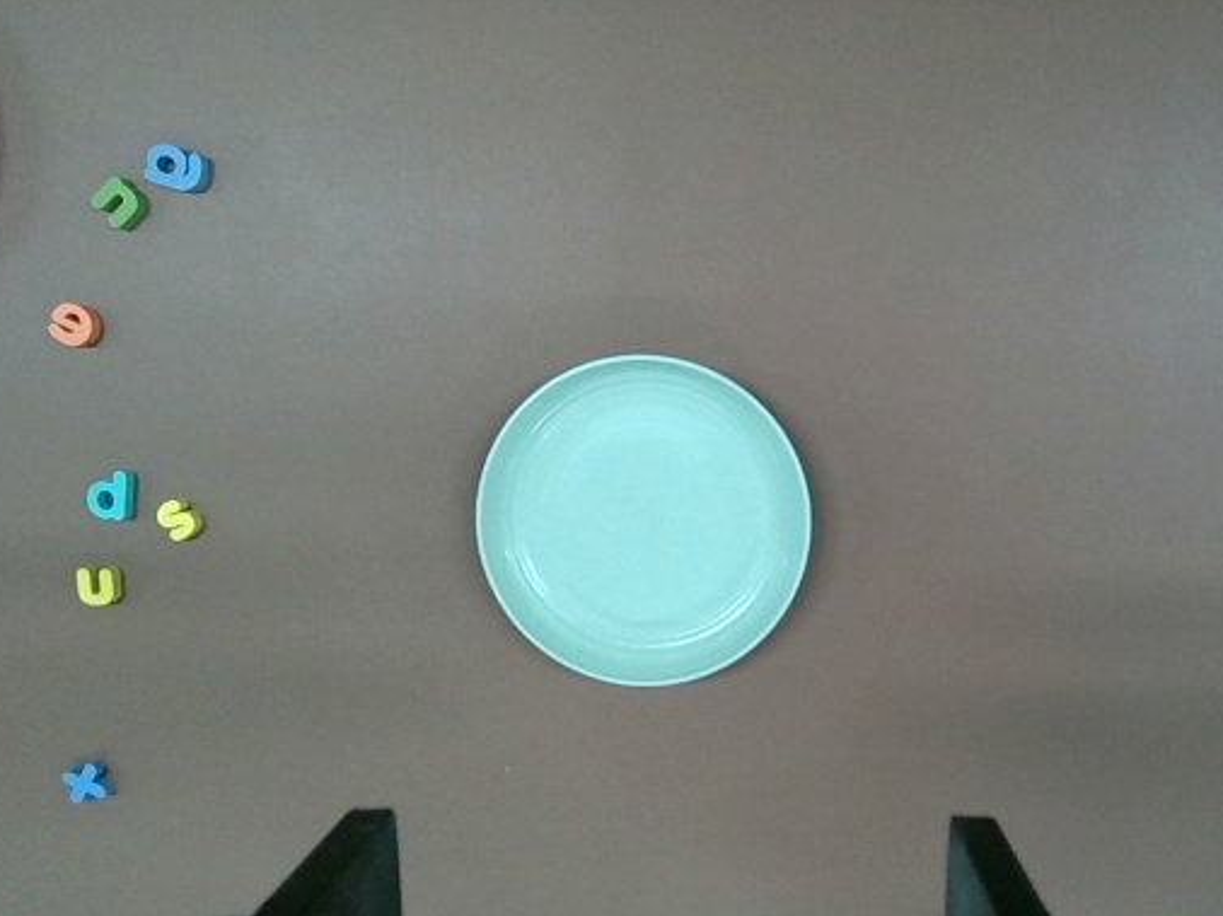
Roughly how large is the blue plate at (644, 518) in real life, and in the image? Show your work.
True span ≈ 19.8 cm
Opposite edges: (477, 520), (810, 520)
Apparent span = 810 - 477 = 333 px
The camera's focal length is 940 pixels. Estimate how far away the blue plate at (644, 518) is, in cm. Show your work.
Distance from the camera = focal length · true span / apparent span = 940 · 19.8 / 333 = 55.9 cm
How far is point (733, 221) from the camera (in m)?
0.550
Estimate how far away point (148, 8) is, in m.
0.543
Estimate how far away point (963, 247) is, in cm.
54.9
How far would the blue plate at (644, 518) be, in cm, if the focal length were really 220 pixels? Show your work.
Distance from the camera = focal length · true span / apparent span = 220 · 19.8 / 333 = 13.1 cm
